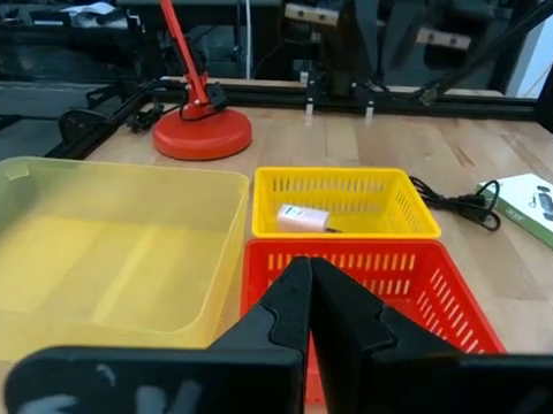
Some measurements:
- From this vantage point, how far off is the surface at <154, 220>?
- 39.0 centimeters from the camera.
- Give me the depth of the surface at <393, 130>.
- Maybe 61.5 centimeters.
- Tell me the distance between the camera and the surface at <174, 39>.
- Its depth is about 54.1 centimeters.
